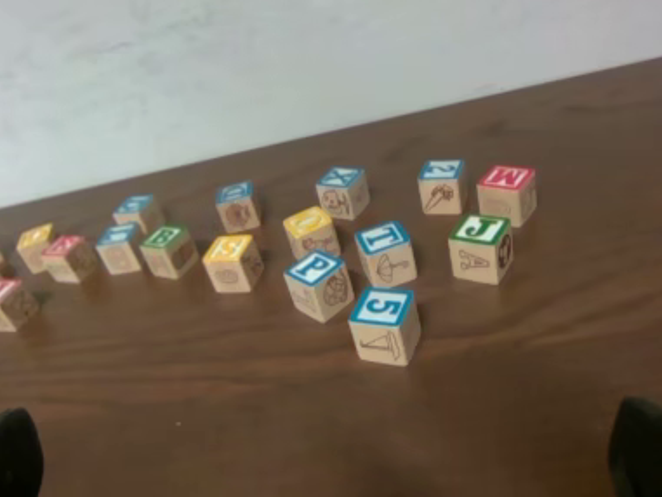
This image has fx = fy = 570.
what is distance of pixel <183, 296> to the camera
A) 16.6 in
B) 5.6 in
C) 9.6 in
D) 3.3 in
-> A)
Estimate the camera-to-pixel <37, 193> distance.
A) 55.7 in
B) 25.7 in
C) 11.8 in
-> B)
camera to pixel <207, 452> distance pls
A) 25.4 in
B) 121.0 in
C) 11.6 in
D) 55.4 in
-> C)
